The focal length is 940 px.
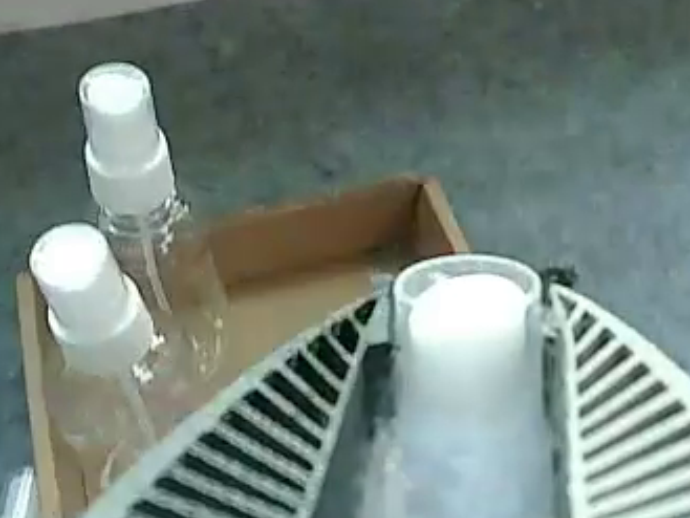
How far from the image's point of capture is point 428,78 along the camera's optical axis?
17.56 inches

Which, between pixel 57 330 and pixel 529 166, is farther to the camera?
pixel 529 166

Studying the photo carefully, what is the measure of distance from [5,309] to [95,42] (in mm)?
144

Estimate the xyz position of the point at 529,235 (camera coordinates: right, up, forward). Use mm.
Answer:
(78, 9, 397)

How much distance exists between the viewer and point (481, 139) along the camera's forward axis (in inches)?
16.78

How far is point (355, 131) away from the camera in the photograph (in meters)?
0.427

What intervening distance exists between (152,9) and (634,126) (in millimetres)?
240

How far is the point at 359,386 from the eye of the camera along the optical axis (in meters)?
0.122

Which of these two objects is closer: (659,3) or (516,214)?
(516,214)

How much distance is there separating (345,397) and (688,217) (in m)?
0.326

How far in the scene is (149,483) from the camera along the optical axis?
98 mm

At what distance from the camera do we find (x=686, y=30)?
46.9cm

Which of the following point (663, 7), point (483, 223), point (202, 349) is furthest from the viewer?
point (663, 7)

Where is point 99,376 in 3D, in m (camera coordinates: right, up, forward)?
(-0.062, -0.029, 0.253)

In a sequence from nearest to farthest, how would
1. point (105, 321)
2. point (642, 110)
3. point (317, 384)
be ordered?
point (317, 384) → point (105, 321) → point (642, 110)

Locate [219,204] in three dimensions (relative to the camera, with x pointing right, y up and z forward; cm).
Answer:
(-5.2, 2.3, 40.4)

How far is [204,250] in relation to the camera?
1.027ft

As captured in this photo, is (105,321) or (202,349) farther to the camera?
(202,349)

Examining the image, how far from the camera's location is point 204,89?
440 mm

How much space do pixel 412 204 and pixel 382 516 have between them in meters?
0.247

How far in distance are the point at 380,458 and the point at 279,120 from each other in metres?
0.315

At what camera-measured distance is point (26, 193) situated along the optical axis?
405 millimetres

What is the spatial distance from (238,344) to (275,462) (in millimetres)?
264
